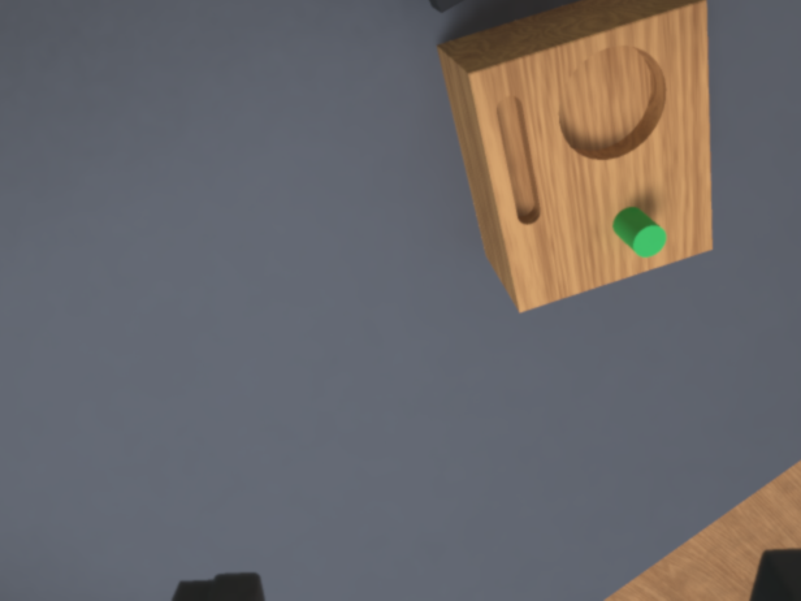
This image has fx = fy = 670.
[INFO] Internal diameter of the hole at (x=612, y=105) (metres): 0.043
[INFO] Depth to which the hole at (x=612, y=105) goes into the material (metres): 0.012
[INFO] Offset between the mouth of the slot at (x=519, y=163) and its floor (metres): 0.008
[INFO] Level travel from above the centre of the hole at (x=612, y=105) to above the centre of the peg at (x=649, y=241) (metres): 0.051
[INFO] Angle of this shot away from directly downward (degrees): 32
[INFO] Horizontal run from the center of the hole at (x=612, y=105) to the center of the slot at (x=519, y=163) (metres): 0.041
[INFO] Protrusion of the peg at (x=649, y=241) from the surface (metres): 0.019
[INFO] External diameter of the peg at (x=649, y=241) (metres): 0.014
